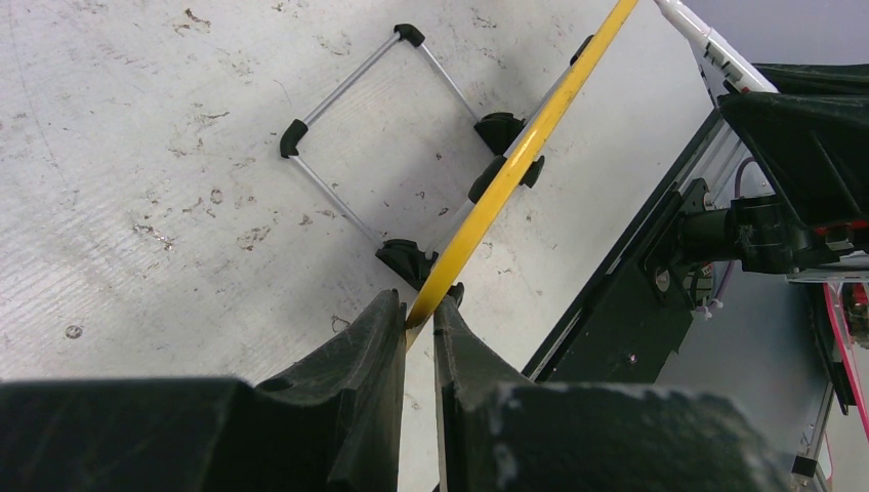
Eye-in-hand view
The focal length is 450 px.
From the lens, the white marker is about 19.5 cm away.
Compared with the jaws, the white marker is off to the right.
